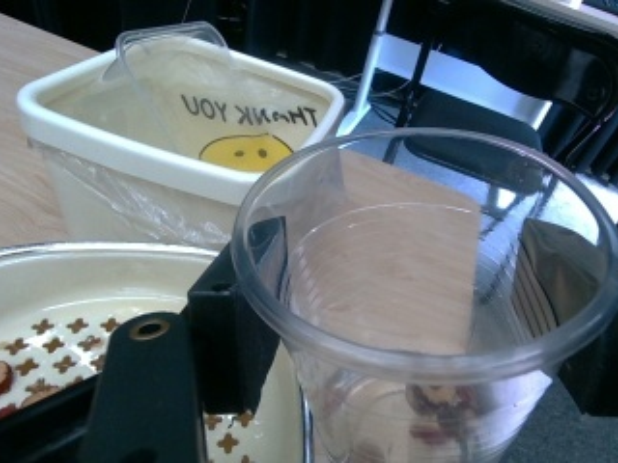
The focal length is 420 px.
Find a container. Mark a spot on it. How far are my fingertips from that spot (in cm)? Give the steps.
Where the fingertips would meet: pixel (393, 255), depth ≈ 11.2 cm
Container: pixel (120, 137), depth ≈ 21.1 cm
Ahead = object depth - fingertip depth = 21.1 - 11.2 = 9.9 cm
Right of the fingertips ≈ -13.0 cm
Down from the fingertips ≈ -5.4 cm
Total distance = sqrt(ahead^2 + right^2 + down^2) = sqrt(9.9^2 + (-13.0)^2 + (-5.4)^2) = 17.2 cm
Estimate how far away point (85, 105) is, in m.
0.258
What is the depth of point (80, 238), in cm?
26.9
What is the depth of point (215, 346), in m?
0.075
